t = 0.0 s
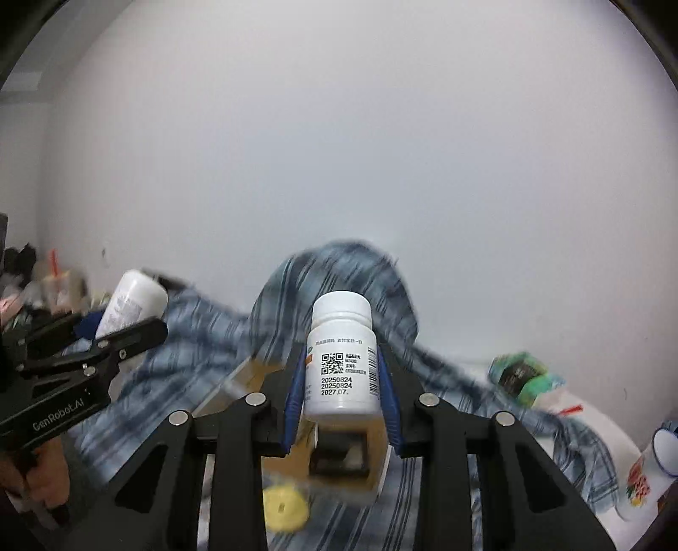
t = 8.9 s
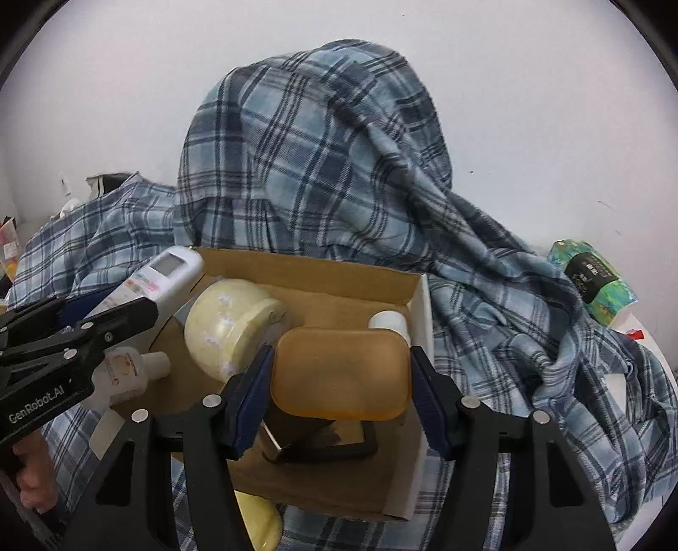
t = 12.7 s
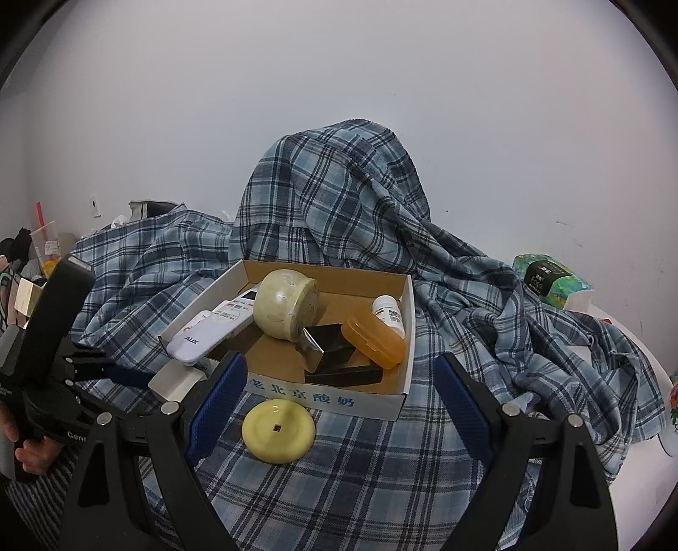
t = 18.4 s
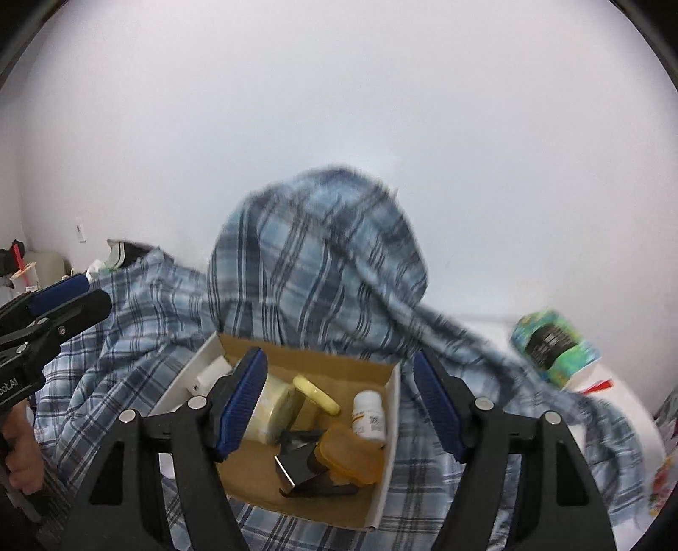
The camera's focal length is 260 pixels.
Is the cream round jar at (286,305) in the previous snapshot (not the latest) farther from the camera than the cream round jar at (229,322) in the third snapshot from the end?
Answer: Yes
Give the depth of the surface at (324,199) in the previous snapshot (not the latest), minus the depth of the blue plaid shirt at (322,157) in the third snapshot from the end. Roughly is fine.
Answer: 129 millimetres
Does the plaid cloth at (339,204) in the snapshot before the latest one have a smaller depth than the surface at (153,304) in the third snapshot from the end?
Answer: No
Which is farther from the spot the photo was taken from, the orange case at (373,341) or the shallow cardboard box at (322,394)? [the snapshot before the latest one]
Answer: The orange case
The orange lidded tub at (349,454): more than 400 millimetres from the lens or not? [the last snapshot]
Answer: No
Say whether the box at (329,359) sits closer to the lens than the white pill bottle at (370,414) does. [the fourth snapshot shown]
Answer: No
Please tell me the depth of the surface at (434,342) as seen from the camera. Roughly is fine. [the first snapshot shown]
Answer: Approximately 502 millimetres
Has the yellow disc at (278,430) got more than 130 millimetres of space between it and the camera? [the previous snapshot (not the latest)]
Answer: Yes
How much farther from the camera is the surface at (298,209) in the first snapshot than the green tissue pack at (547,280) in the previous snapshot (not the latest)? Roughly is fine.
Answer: 197 millimetres
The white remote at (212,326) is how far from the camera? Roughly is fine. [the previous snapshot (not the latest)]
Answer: Approximately 223 millimetres
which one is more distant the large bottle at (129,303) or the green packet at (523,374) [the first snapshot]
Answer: The green packet
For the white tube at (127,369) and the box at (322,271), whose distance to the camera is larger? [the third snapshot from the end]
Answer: The box
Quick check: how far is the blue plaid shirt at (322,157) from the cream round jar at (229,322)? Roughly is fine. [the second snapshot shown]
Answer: Approximately 132 millimetres
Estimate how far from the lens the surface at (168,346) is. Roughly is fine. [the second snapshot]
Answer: Approximately 203 millimetres
